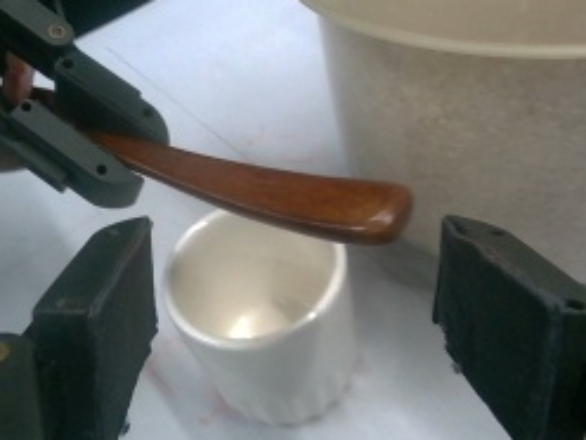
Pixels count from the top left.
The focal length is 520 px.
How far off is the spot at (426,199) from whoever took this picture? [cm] 19.7
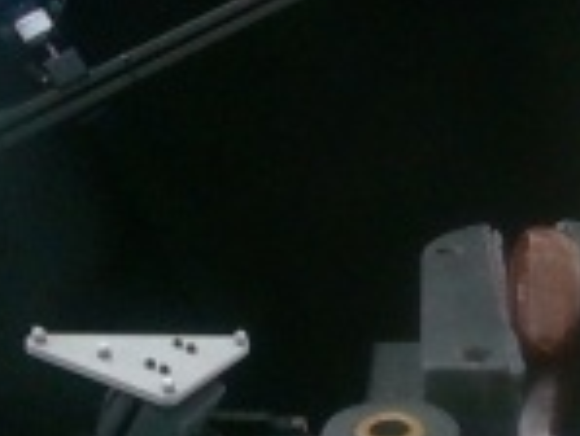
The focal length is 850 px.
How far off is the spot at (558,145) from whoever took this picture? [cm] 140.2
